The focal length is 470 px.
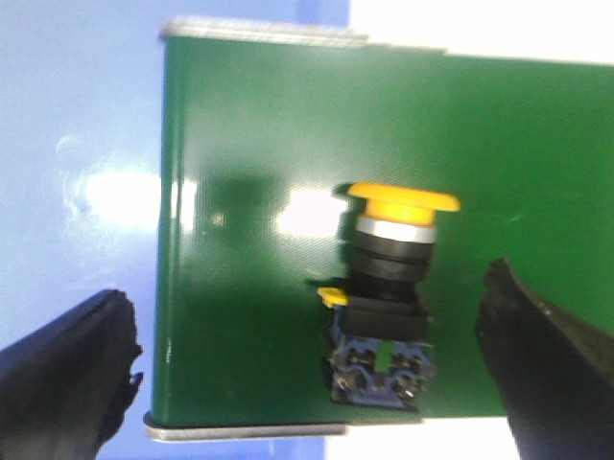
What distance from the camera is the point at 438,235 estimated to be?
195 mm

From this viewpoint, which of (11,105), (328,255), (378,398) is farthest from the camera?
(11,105)

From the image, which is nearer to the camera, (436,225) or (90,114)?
(436,225)

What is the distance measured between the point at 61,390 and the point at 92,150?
19.0 centimetres

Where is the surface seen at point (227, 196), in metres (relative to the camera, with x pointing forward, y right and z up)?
(0.184, -0.031, 0.005)

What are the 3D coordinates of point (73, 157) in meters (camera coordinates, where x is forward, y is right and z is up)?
(0.239, -0.118, 0.026)

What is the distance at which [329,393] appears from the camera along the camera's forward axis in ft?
0.623

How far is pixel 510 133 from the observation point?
0.197 m

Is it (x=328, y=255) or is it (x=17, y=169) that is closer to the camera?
(x=328, y=255)

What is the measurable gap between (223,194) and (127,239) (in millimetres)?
86

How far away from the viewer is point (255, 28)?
182 mm

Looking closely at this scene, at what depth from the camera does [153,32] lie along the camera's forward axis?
24.0cm

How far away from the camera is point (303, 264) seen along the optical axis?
18.8 cm

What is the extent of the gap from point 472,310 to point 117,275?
172 millimetres

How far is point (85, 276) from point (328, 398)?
13.8cm

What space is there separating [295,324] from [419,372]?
0.051 m

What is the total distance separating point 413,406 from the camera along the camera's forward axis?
166 mm

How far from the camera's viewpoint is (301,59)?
7.29 inches

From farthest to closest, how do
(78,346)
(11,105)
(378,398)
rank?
(11,105) > (378,398) > (78,346)

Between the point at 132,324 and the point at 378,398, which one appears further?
the point at 378,398

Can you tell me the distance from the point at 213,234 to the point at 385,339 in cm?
7.6

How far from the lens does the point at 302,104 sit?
7.33 inches

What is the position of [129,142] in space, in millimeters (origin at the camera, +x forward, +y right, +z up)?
(241, -91, 34)
